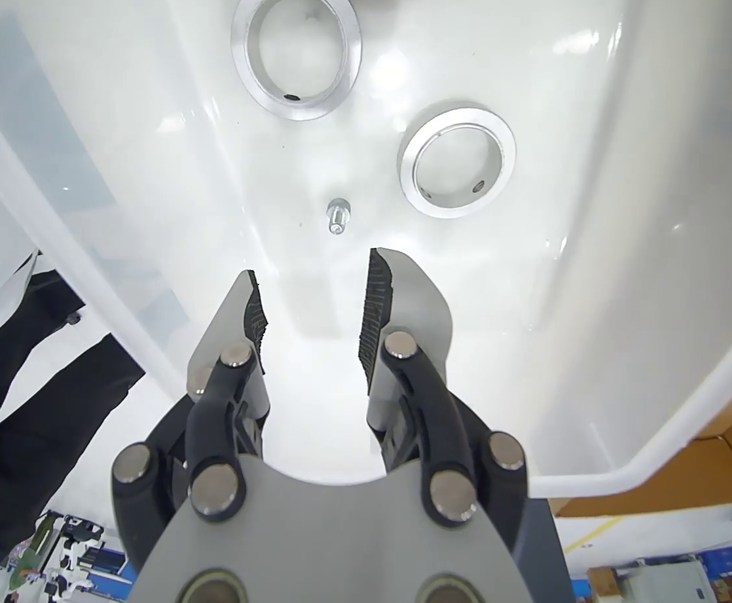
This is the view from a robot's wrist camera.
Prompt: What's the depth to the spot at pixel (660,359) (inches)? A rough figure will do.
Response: Close to 5in.

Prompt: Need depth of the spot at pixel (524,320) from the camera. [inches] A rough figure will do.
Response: The depth is 9in.

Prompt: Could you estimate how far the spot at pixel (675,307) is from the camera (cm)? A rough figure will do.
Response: It's 13cm away.

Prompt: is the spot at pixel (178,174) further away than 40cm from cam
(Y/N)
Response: N

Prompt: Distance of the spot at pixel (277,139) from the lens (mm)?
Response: It's about 139mm away.

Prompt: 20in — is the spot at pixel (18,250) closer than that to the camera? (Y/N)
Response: Y

